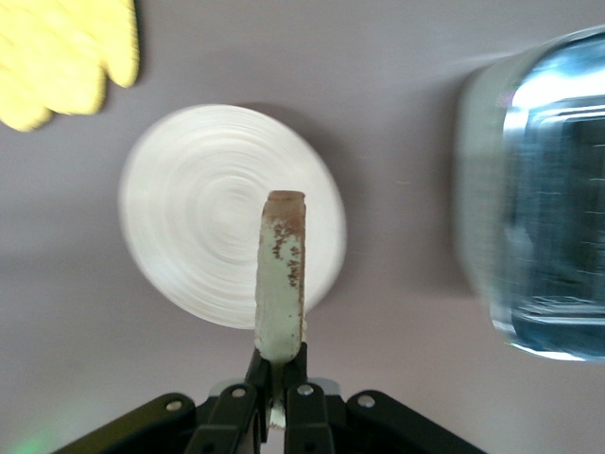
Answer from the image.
What depth would a depth sensor at the camera report for the spot at column 571, row 79 (millimetres)?
236 mm

Depth to the spot at column 322, row 183, please. Report lengths in millimetres.
437 mm

Estimate how far from the lens the spot at column 135, row 217 is. Report lengths in millimetres.
503 mm

In this picture, how far from the camera is the spot at column 351, row 272 (millimetres)?
505 mm

Checking: how far is the spot at column 19, row 109 from my camera right now (millimetres)?
516 mm

Out of the spot at column 577, row 84 and the spot at column 95, row 295, which is closer in?
The spot at column 577, row 84

